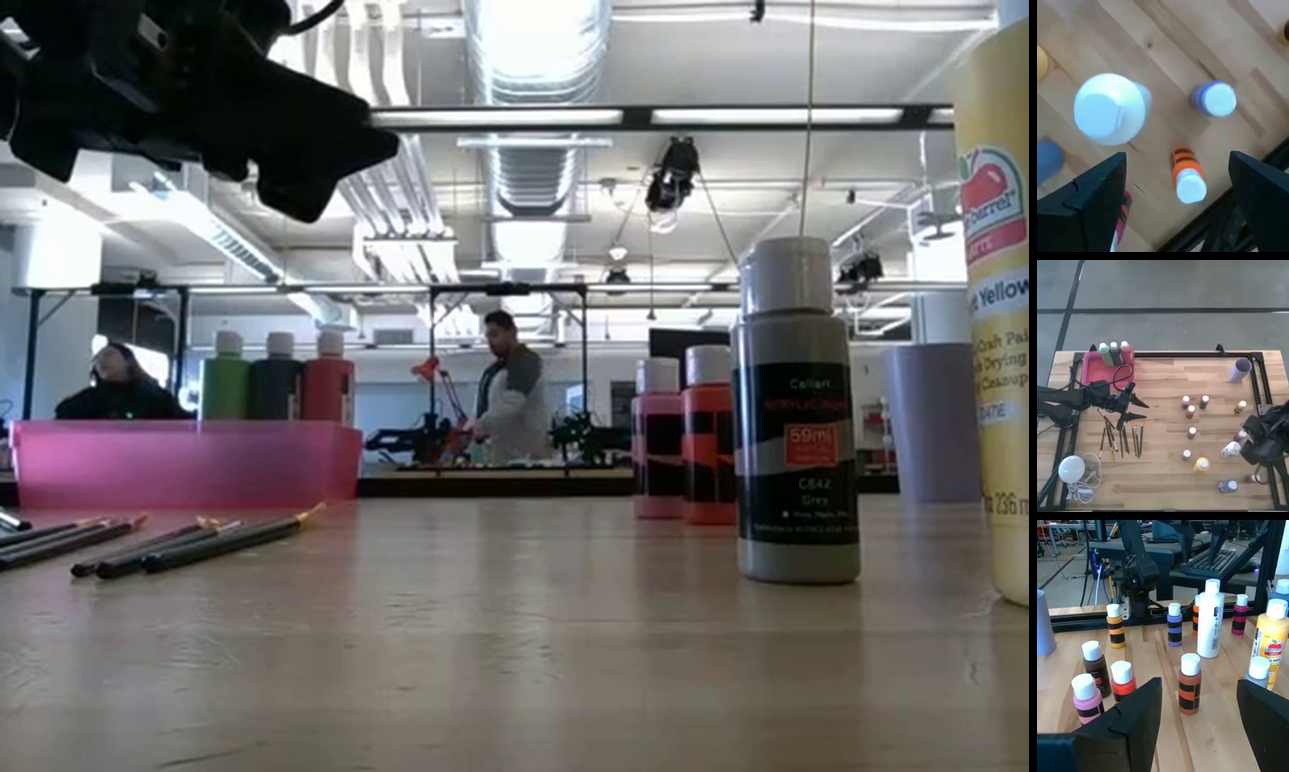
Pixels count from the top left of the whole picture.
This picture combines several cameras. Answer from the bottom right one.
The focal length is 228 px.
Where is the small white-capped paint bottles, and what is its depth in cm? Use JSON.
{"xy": [1190, 682], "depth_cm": 32.3}
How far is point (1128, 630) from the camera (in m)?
0.606
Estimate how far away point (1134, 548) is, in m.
0.537
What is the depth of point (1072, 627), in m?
0.601
